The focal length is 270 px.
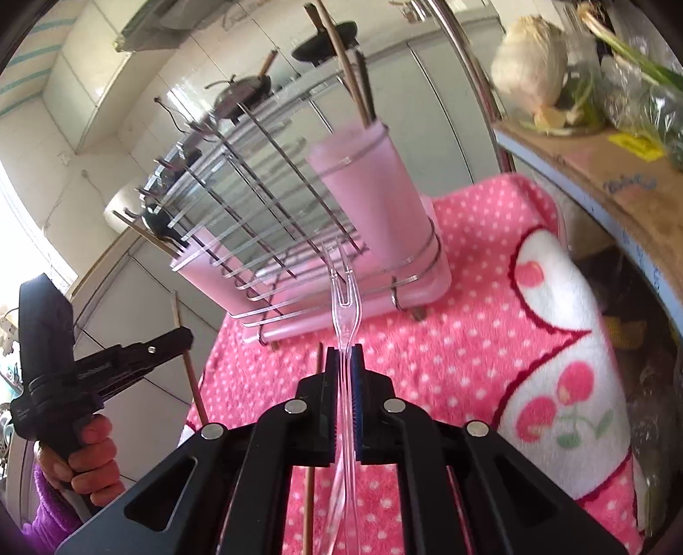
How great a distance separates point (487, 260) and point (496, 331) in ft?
0.262

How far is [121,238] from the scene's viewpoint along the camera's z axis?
30.02 inches

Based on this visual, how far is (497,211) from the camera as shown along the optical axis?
10.29 inches

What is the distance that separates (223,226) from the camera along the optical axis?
1.202m

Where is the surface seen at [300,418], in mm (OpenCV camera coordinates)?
(-12, 42, 73)

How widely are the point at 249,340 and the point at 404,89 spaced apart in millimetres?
886

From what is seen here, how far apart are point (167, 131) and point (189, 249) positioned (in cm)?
170.0

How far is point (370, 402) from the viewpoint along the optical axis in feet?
0.269

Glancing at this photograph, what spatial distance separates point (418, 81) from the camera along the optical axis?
70.6 cm

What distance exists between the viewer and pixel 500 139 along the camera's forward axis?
0.391 metres

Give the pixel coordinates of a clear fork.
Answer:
[344, 311]

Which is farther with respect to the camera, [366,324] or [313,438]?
[366,324]

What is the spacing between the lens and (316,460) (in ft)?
0.212

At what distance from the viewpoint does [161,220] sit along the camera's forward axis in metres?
0.274

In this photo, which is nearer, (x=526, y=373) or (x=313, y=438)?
(x=313, y=438)

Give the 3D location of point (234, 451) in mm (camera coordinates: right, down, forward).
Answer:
(-31, 50, 61)

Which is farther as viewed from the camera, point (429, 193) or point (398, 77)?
point (429, 193)

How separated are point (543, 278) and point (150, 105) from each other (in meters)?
2.058
